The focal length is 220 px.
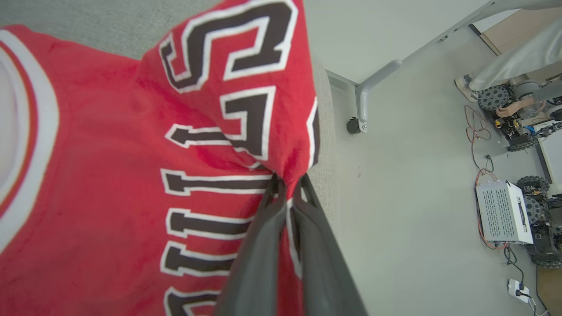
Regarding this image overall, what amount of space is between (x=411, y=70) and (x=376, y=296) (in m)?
1.27

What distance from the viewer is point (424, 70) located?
1405 millimetres

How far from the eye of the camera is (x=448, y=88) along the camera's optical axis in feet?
4.98

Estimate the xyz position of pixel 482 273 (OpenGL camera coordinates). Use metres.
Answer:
(1.084, -0.624, -1.104)

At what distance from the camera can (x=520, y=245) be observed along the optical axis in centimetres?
140.3

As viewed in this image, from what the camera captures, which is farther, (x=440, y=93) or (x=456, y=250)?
(x=440, y=93)

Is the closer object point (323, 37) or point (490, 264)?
point (323, 37)

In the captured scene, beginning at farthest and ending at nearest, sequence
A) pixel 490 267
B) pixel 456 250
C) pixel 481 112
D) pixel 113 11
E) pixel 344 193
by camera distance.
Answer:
pixel 481 112 > pixel 490 267 > pixel 456 250 > pixel 344 193 > pixel 113 11

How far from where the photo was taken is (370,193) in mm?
864

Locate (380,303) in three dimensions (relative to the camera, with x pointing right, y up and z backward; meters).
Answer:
(0.353, -0.520, -0.752)

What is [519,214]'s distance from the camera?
43.12 inches

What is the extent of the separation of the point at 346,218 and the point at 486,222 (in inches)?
40.88

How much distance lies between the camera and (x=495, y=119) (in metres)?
1.76

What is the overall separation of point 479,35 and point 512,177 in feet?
5.32

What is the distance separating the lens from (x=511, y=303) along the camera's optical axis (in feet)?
3.86

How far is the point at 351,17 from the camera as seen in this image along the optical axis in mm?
577

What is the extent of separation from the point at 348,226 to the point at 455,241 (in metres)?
0.73
